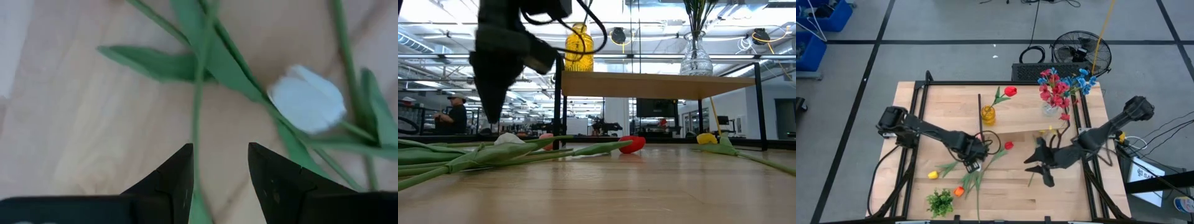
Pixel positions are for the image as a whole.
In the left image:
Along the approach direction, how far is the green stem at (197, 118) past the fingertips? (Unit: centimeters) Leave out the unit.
4
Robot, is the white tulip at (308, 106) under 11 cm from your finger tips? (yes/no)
yes
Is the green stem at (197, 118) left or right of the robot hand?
left
